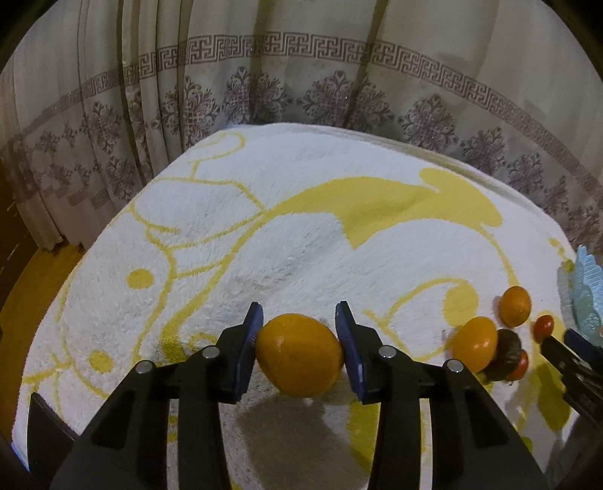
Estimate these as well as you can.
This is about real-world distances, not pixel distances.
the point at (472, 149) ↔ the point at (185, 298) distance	55.0 cm
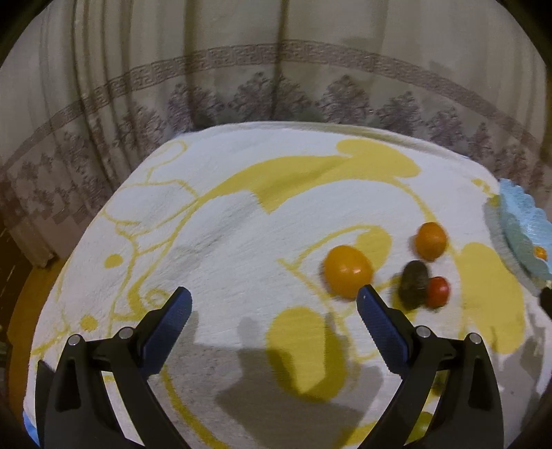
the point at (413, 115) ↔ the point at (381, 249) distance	43.1 cm
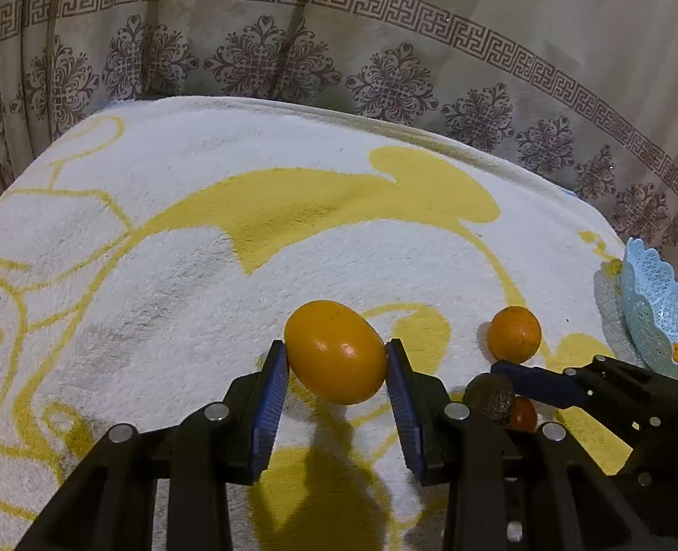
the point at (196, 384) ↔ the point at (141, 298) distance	5.8 cm
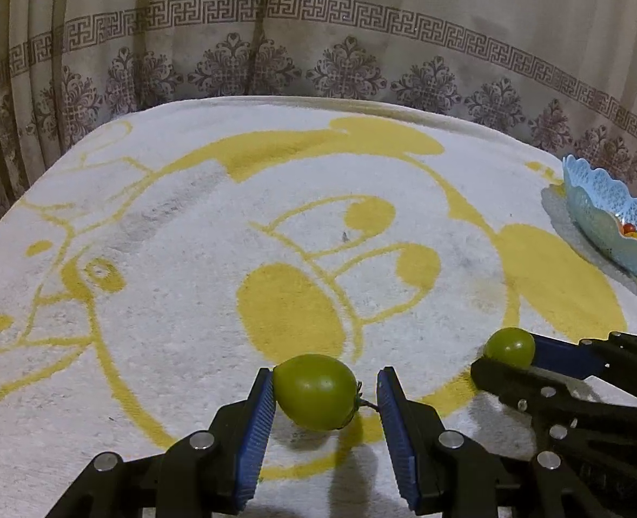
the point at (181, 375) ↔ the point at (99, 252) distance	11.3 cm
